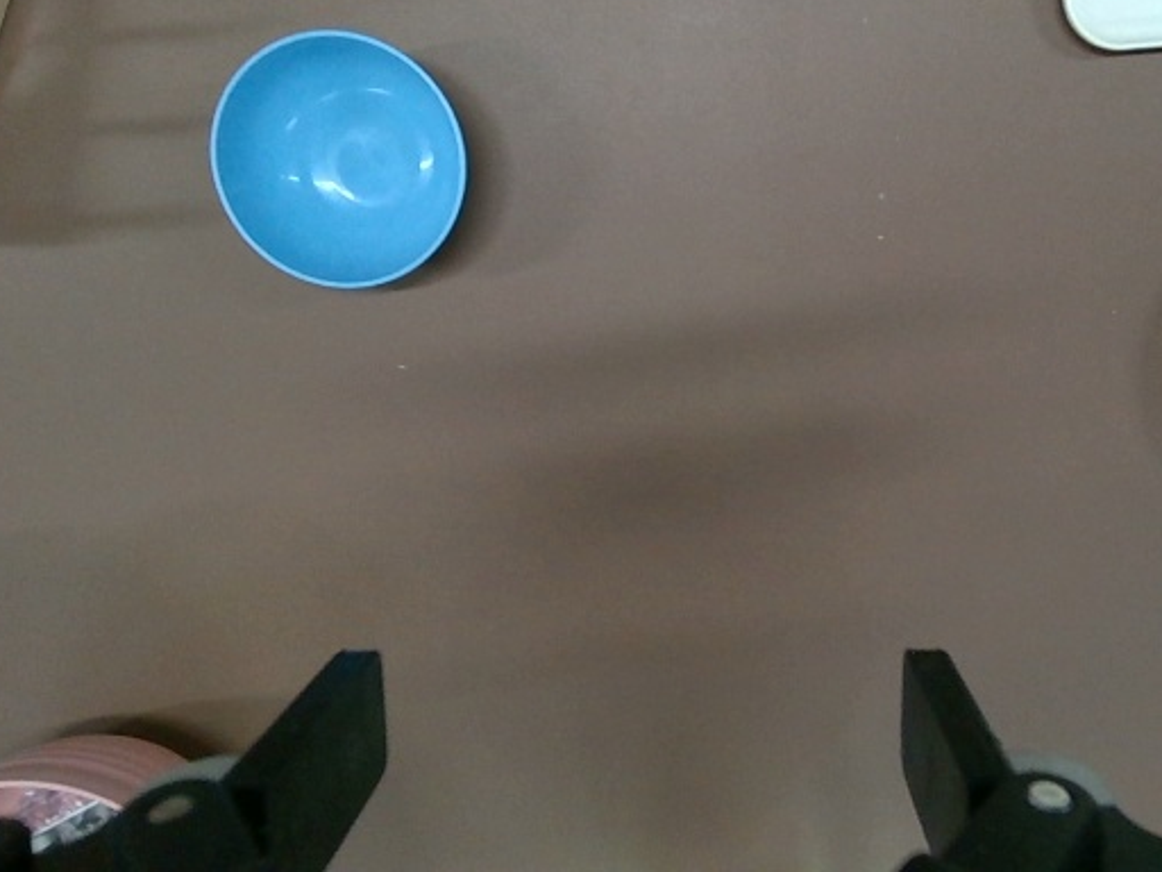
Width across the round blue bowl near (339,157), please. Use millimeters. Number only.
135
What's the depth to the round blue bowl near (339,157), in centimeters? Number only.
50.6
